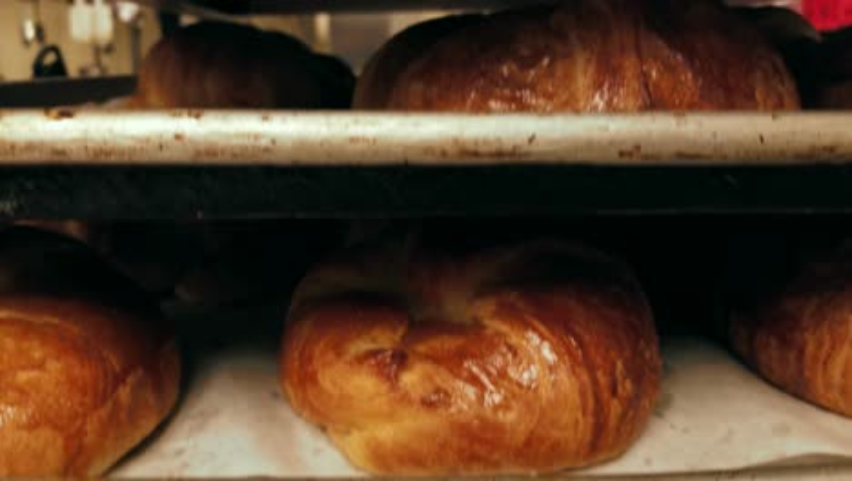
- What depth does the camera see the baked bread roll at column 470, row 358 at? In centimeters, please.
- It's 53.2 cm away.
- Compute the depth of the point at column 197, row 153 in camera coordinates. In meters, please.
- The camera is 0.441 m from the point at column 197, row 153.
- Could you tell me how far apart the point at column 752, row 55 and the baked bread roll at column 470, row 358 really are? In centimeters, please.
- Approximately 18.8 cm.
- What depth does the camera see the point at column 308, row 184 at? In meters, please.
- Estimated at 0.459 m.
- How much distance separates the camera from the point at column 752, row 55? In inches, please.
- It's roughly 21.6 in from the lens.
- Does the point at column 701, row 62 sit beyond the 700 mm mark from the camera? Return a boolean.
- false
